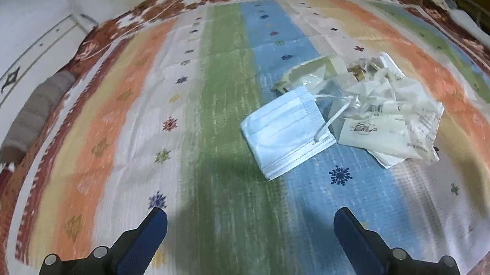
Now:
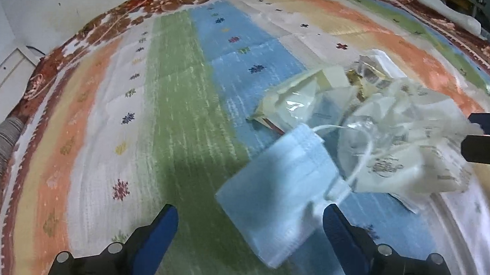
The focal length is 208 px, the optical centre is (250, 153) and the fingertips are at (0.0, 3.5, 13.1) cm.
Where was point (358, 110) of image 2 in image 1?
[349, 87]
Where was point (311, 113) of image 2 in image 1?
[319, 90]
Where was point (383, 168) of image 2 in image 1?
[361, 129]
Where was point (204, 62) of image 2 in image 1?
[248, 48]
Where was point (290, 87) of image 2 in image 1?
[301, 65]
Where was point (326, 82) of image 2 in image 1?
[332, 68]
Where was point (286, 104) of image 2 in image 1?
[300, 81]
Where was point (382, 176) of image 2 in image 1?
[360, 134]
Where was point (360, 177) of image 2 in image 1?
[343, 132]
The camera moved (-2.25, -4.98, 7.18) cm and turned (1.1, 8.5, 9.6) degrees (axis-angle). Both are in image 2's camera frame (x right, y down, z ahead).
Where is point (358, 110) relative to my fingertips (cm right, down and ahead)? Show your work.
Match in image 1: (349, 87)
Lens distortion: large, but it mostly cancels out here
Corrected for the turn = (349, 87) rotated by (-1.1, -8.5, -9.6) degrees = (302, 83)
Parallax in x = 302 - 358 = -56 px
Pixels from centre = 302 - 250 = 52 px
Depth = (focal length · move right - pixels from centre · move ahead) / parallax = (208 · (-2.25) - 52 · 7.18) / (-56) = (-468 - 373.36) / (-56) = -841.36 / (-56) = 15.0 cm
Right of the camera ≈ 8.8 cm
Down from the camera ≈ -3.5 cm
From the fingertips = (right, down, depth) - fingertips = (8.8, -3.5, 15.0) - (0.0, 3.5, 13.1) = (8.8, -7.0, 1.9) cm
Between the fingers? no
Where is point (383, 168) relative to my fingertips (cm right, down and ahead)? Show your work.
Match in image 1: (361, 129)
Lens distortion: too large to triangulate
Depth ≈ 13.8 cm
Right of the camera ≈ 10.4 cm
Down from the camera ≈ 1.2 cm
From the fingertips = (right, down, depth) - fingertips = (10.4, 1.2, 13.8) - (0.0, 3.5, 13.1) = (10.4, -2.3, 0.7) cm
Between the fingers? no
